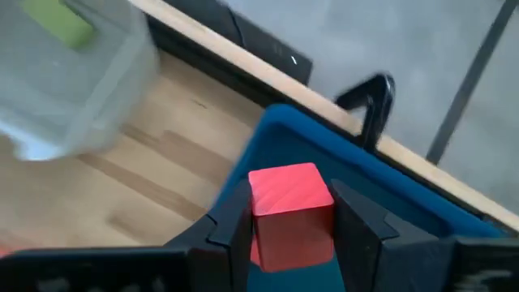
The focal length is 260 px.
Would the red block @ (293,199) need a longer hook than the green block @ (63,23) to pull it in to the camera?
no

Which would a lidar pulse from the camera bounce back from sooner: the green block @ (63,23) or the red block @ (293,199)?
the red block

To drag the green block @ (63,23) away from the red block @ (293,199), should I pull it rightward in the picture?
no

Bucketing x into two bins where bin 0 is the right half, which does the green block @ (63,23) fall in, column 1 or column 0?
column 1

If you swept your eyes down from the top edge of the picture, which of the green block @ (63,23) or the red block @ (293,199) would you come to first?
the green block

